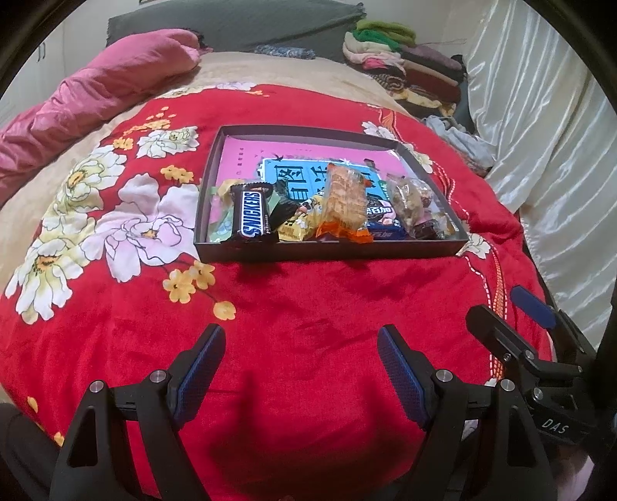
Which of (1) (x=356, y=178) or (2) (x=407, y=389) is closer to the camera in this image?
(2) (x=407, y=389)

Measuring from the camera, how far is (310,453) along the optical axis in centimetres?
13.2

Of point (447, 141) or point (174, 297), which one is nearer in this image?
point (174, 297)

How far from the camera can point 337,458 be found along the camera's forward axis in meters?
0.13

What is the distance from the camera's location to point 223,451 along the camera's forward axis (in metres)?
0.12

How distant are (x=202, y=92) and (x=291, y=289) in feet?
1.85

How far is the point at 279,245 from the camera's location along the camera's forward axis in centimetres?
19.0

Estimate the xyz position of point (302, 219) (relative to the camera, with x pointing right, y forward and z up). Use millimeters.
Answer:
(-1, 206, 39)

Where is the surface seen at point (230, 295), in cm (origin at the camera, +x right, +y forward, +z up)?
(-5.9, 18.6, -2.6)

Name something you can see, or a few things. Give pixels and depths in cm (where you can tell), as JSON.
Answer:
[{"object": "tray", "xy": [332, 251], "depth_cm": 20.7}, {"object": "red blanket", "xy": [309, 300], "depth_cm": 19.6}, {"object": "satin curtain", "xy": [540, 116]}]

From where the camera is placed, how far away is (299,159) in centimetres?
31.6

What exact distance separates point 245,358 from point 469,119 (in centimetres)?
202.0

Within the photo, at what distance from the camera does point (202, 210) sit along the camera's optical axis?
0.21 metres

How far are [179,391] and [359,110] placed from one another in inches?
25.89

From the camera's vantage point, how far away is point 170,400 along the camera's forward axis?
6.1 centimetres

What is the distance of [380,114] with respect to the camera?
0.54 metres

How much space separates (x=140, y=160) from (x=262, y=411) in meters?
0.32

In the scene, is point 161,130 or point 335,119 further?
point 335,119
